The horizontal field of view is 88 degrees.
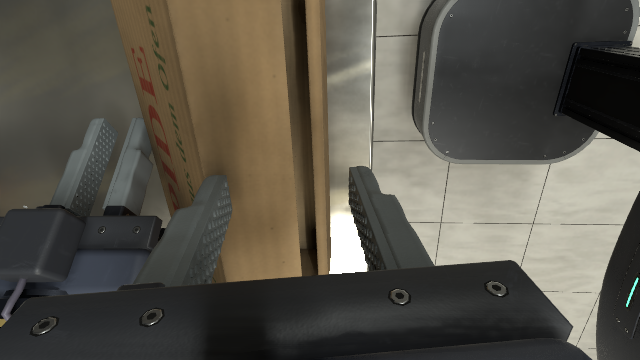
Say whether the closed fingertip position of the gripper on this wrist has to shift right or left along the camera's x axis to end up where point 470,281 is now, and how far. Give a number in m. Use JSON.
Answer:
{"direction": "right", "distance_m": 0.047}

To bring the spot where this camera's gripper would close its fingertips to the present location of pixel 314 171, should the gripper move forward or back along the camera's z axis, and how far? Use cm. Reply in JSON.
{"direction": "forward", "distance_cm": 9.3}

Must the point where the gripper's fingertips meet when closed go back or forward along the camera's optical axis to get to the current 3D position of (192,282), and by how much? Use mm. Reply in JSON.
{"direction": "back", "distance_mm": 61}

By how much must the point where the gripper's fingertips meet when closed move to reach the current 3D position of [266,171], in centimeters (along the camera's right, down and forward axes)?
(-1.2, -0.8, 0.5)

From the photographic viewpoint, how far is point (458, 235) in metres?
1.393

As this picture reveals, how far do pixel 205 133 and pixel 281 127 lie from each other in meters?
0.035

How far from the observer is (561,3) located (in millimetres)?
785

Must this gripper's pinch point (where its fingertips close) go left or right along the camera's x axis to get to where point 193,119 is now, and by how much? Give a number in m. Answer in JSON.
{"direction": "left", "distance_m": 0.042}

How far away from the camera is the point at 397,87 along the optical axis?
114.6 cm

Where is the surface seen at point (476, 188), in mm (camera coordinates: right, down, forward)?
(602, 33, 1290)

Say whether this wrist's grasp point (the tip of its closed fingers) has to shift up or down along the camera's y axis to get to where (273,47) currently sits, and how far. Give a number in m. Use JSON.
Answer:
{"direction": "up", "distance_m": 0.061}

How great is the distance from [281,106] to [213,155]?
4.0 cm

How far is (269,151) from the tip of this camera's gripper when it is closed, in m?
0.021

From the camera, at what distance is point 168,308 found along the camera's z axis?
69 millimetres

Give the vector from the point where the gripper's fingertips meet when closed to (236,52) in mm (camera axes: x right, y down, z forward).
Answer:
(-21, -58, -22)

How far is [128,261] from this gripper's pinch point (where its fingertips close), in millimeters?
104

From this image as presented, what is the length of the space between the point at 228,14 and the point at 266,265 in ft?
0.426

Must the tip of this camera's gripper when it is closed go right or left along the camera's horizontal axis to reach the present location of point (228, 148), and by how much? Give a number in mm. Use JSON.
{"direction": "left", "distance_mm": 29}

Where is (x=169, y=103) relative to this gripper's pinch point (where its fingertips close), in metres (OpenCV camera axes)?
(-0.063, -0.043, 0.009)

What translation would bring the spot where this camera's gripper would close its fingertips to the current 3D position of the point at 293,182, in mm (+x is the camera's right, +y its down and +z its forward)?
(1, -3, 10)
